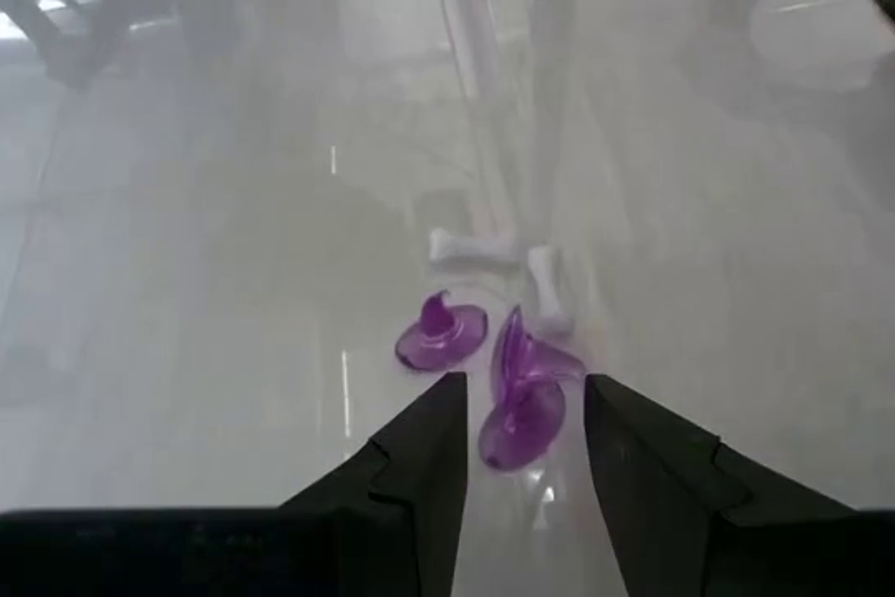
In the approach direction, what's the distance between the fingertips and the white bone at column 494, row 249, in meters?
Around 0.047 meters.

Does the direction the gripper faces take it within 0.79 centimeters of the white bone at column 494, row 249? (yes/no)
No.

